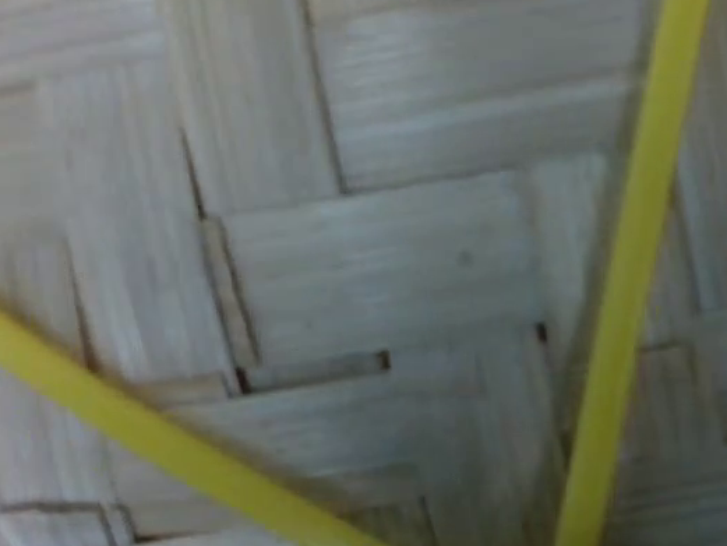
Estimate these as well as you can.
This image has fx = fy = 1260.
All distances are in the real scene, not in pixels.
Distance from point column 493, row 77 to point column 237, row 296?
roughly 0.03 m
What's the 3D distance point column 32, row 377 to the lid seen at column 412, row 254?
Around 0.04 m, point to point.
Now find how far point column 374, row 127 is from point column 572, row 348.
Close to 0.03 m.
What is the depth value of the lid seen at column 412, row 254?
The camera is 0.12 m from the lid seen at column 412, row 254.
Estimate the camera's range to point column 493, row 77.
Somewhere near 0.12 m.
